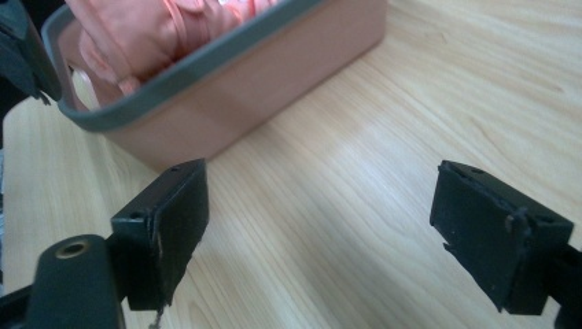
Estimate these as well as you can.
Q1. Distance between the spot at x=135, y=248 and the spot at x=168, y=23 please
Use inches.
A1. 6.1 inches

Q2. Does the spot at x=346, y=87 appear deeper in the image than the spot at x=578, y=125? Return a boolean.
A2. true

Q3. How far does the spot at x=310, y=108 lie from the point of view of this shot (inches)?
A3. 9.9 inches

Q4. The spot at x=135, y=248 or the spot at x=168, y=23: which one is farther away from the camera?
A4. the spot at x=168, y=23

Q5. Estimate how far from the lens the spot at x=94, y=220 is. Use inches.
A5. 9.5 inches

